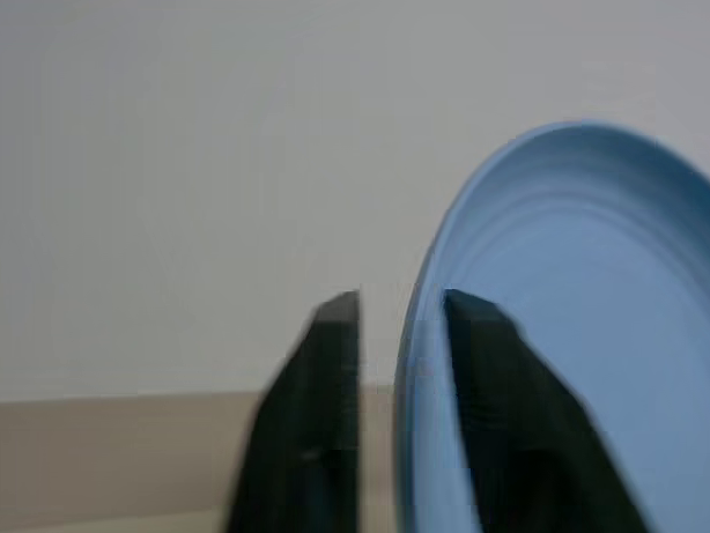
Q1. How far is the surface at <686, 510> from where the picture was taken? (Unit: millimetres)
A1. Somewhere near 140 millimeters.

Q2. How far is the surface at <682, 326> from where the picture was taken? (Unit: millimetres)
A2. Somewhere near 171 millimeters.

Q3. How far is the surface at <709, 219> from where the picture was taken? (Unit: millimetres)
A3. Somewhere near 168 millimeters.

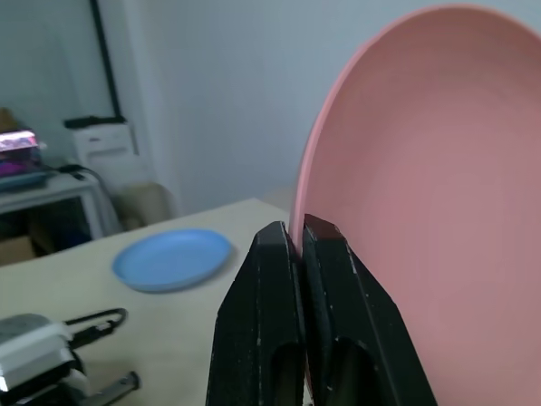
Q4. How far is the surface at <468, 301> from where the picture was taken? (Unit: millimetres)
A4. Somewhere near 137 millimeters.

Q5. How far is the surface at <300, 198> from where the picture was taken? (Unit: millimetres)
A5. Somewhere near 86 millimeters.

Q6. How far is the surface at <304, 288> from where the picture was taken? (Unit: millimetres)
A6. Somewhere near 77 millimeters.

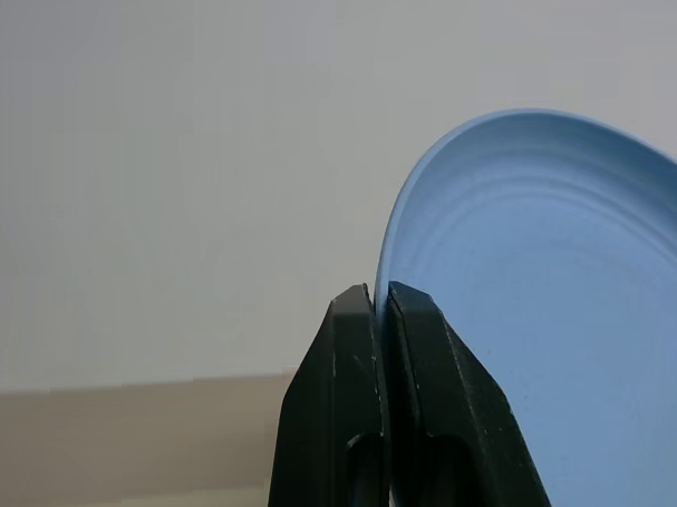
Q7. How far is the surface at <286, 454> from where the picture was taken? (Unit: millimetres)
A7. Somewhere near 60 millimeters.

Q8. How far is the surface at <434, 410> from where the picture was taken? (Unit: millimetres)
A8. Somewhere near 62 millimeters.

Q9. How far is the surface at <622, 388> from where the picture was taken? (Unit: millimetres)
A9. Somewhere near 139 millimeters.

